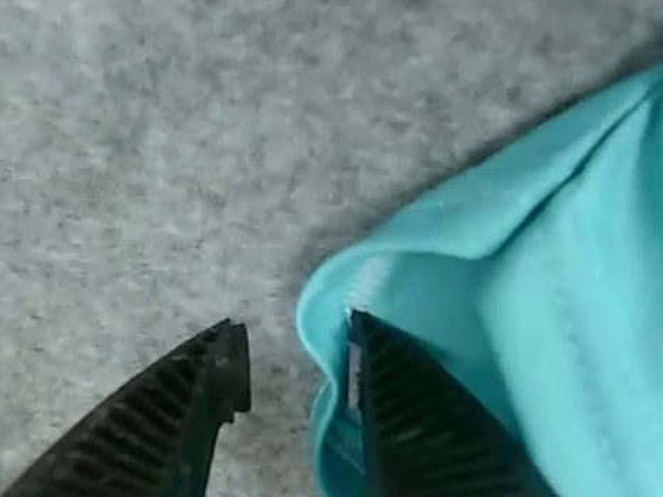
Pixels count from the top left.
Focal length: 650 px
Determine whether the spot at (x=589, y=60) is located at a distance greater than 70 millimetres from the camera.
Yep.
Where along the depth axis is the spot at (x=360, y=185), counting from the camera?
Roughly 10.9 centimetres.
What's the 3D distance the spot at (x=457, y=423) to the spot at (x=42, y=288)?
Roughly 8.1 centimetres.
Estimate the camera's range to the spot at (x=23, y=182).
Roughly 11.3 centimetres.
